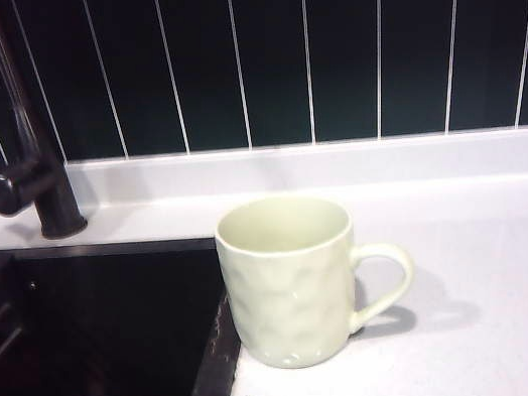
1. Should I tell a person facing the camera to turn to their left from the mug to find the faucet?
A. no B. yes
A
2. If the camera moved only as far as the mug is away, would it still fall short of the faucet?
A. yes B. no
A
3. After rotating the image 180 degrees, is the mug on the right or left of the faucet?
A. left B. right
A
